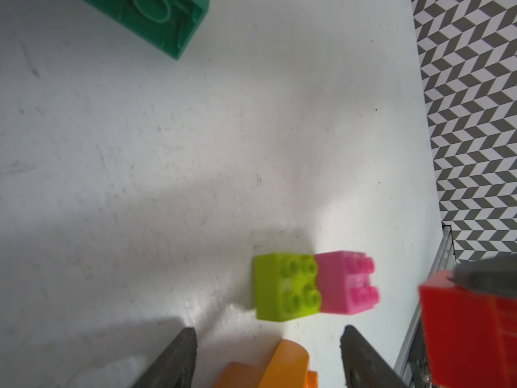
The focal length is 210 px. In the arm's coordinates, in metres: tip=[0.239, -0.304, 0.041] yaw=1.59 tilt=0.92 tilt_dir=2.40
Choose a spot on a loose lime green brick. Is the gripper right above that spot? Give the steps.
Loose lime green brick: at (284, 285)
Spot straight below the gripper: (229, 318)
Error right in the image: about 0.020 m
Error up in the image: about 0.016 m
Image right, in the arm's axes = (cos(yaw), sin(yaw)) = (cos(1.59), sin(1.59)) = (-0.019, 1.000)
Image up, in the arm's axes = (-sin(yaw), cos(yaw)) = (-1.000, -0.019)
Move = error right * image right + error up * image up = 0.020 * (-0.019, 1.000) + 0.016 * (-1.000, -0.019) = (-0.016, 0.020) m
Goal = tip + move = (0.239, -0.304) + (-0.016, 0.020) = (0.223, -0.284) m
Length of the move = sqrt((-0.016)^2 + 0.020^2) = 0.026 m
Lined up (within 0.02 m)? 0.026 >= 0.02, so no
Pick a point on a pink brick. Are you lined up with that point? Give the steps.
Pink brick: at (346, 281)
Spot straight below the gripper: (229, 318)
Error right in the image: about 0.053 m
Error up in the image: about 0.016 m
Image right, in the arm's axes = (cos(yaw), sin(yaw)) = (cos(1.59), sin(1.59)) = (-0.019, 1.000)
Image up, in the arm's axes = (-sin(yaw), cos(yaw)) = (-1.000, -0.019)
Move = error right * image right + error up * image up = 0.053 * (-0.019, 1.000) + 0.016 * (-1.000, -0.019) = (-0.017, 0.053) m
Goal = tip + move = (0.239, -0.304) + (-0.017, 0.053) = (0.222, -0.251) m
Length of the move = sqrt((-0.017)^2 + 0.053^2) = 0.056 m
Lined up (within 0.02 m)? 0.056 >= 0.02, so no
